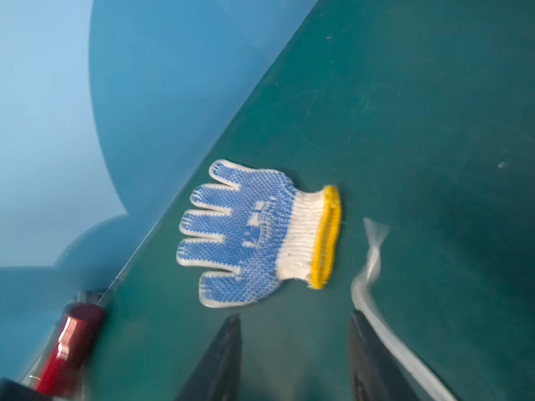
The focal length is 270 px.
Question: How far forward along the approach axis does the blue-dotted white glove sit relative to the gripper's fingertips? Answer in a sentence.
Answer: Only counting the approach direction, the blue-dotted white glove is forward of the fingertip plane by 5.7 inches.

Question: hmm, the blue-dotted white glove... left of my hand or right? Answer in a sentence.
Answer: With the gripper as reference, the blue-dotted white glove sits to the left.

